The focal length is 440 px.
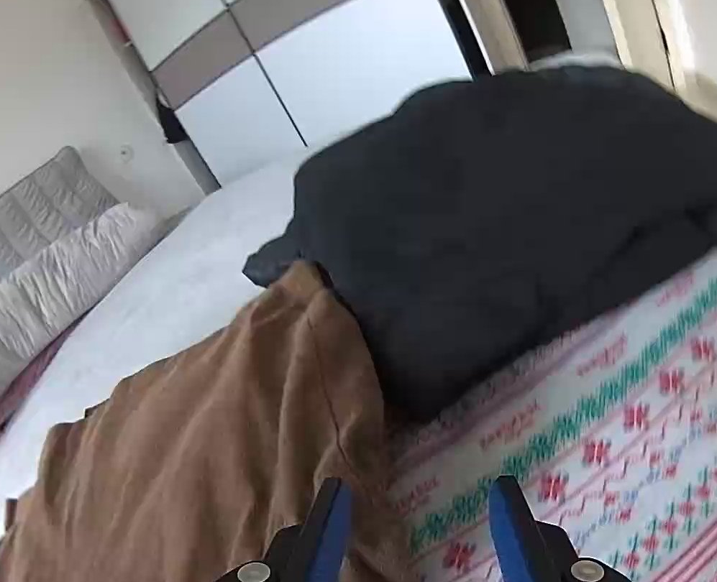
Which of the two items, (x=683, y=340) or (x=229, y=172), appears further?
(x=229, y=172)

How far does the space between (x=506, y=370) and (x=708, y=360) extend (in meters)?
0.126

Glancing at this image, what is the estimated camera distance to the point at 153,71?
2179mm

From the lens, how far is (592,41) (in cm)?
282.2

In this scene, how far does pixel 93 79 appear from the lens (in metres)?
1.973

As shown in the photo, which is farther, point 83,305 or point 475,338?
point 83,305

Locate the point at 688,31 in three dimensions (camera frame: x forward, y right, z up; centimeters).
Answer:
(147.1, 151.7, 140.6)

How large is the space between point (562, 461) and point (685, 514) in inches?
2.87

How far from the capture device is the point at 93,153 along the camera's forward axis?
194.7 centimetres

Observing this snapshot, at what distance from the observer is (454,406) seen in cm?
26.2

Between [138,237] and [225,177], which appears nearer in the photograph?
[138,237]

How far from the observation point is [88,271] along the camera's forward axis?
4.081 feet

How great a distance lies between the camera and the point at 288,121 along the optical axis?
6.909ft

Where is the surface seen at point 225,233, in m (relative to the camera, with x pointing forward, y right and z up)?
(0.955, -0.295, 0.133)

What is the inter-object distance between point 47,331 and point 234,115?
1502 mm

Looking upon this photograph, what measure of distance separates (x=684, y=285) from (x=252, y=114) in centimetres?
226.3

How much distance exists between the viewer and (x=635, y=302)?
0.247m
